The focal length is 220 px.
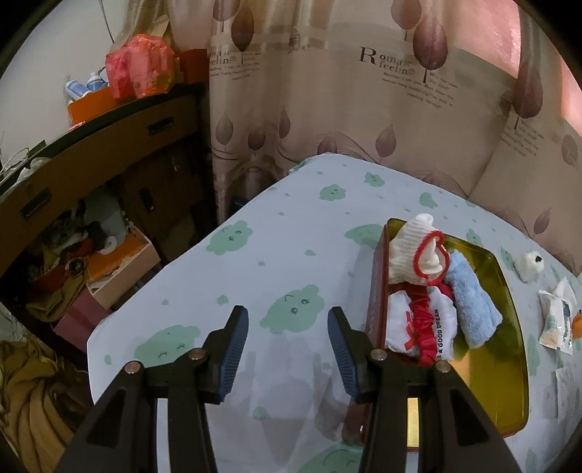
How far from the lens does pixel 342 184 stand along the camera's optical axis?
40.4cm

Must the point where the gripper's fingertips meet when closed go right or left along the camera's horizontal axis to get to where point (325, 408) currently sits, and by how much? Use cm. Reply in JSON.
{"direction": "right", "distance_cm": 3.0}

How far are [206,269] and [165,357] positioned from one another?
108 millimetres

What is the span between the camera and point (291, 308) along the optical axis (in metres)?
0.205

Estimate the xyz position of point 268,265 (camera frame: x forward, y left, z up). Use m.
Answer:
(0.246, 0.020, -0.016)

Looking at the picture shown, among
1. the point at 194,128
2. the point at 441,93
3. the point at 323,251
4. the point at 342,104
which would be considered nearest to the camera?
the point at 323,251

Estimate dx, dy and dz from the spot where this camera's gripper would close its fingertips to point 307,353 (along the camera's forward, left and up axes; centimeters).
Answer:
(4.1, -1.7, -5.1)

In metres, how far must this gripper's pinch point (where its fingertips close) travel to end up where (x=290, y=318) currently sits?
0.071

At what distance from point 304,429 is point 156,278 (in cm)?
21.5

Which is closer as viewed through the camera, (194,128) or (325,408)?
(325,408)

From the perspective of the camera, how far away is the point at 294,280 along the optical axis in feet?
0.761

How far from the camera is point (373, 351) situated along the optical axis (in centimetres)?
7.7

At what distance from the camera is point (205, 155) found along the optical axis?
2.411ft

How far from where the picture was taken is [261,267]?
243 millimetres

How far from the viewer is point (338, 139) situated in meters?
0.521

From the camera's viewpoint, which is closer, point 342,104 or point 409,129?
point 409,129

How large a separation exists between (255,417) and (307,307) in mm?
111

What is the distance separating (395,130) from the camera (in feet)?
1.393

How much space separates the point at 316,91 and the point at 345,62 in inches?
4.14

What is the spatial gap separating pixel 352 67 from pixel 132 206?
74.0 centimetres

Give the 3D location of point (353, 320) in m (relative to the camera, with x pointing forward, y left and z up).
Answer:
(0.198, -0.062, -0.065)

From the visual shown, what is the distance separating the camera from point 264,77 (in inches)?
18.68

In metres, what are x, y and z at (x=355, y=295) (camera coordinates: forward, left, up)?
(0.218, -0.069, -0.046)

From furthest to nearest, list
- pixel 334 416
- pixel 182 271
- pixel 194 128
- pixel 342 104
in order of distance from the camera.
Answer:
1. pixel 194 128
2. pixel 342 104
3. pixel 182 271
4. pixel 334 416

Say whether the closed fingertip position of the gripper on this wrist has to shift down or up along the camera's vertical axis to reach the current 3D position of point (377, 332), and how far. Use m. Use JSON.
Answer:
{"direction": "down", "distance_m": 0.025}

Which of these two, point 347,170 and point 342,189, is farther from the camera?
point 347,170

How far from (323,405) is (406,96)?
0.555 meters
